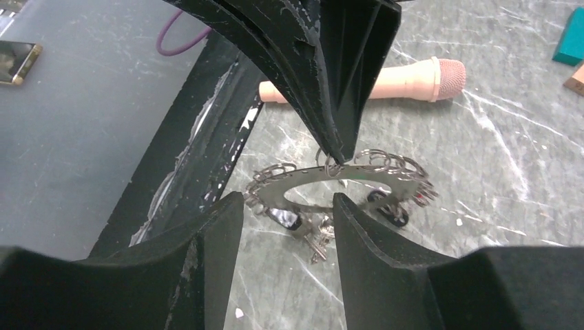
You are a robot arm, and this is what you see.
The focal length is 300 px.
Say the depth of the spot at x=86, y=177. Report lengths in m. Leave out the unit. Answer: 0.383
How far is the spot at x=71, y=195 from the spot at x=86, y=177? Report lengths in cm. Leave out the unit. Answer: 2.7
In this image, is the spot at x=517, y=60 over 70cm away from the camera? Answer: no
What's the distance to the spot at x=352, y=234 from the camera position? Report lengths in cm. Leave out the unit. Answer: 9.7
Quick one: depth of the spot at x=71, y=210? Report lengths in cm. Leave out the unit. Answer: 36.9
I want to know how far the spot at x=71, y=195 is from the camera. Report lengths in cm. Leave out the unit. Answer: 37.7
